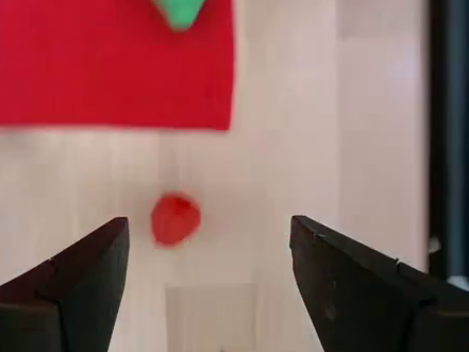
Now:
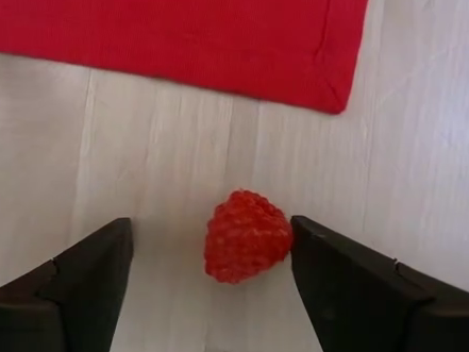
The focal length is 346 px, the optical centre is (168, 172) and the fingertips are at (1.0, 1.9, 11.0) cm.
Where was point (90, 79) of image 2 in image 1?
[66, 136]
